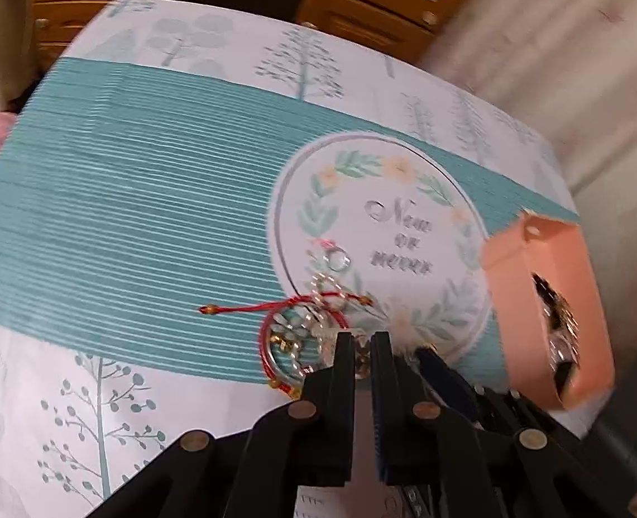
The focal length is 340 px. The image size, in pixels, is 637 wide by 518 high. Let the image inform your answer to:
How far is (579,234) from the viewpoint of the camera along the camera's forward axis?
28.8 cm

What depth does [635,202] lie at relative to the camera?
0.305m

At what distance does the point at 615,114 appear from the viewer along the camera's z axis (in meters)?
0.328

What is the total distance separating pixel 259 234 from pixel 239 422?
4.56 inches

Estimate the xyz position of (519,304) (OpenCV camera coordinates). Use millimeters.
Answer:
(159, 37, 239)

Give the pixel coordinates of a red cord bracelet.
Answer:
[252,308]

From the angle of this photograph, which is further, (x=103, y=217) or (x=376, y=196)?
(x=376, y=196)

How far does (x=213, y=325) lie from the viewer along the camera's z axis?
189mm

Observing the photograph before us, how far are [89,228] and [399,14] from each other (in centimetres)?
82.4

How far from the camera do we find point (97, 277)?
0.570 ft

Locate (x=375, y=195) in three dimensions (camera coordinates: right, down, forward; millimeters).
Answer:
(44, -50, 265)

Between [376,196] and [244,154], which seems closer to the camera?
[244,154]

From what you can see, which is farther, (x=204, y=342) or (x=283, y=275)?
(x=283, y=275)

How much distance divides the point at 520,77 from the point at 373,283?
0.518 m

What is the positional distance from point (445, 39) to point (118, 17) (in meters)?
0.740

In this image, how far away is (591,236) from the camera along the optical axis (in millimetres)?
374

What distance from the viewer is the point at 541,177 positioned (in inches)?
15.27

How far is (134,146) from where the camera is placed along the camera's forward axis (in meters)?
0.210
